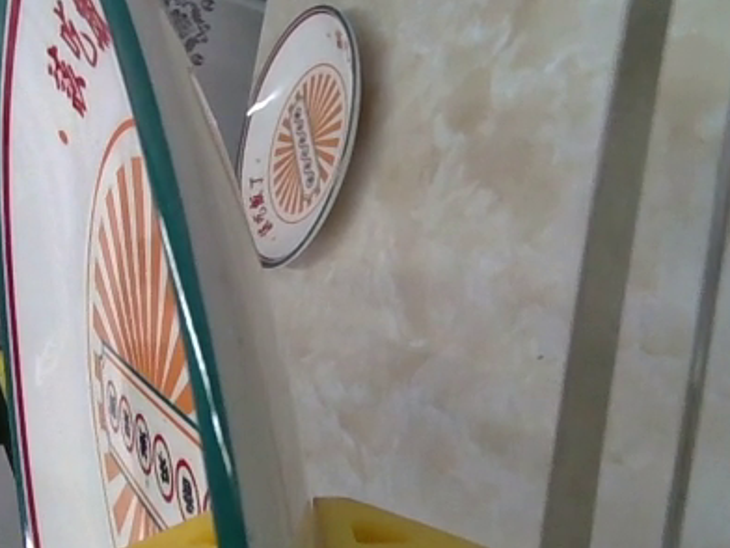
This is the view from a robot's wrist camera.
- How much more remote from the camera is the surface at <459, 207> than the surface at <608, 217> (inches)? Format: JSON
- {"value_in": 3.4}
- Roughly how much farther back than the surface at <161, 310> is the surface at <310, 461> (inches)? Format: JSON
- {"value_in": 14.1}
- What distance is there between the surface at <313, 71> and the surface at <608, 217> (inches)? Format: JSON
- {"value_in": 13.2}
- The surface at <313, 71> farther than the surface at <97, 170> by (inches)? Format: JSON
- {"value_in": 16.9}
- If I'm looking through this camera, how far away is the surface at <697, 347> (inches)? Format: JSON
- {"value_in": 10.7}
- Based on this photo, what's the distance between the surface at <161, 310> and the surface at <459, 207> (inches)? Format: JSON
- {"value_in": 11.1}
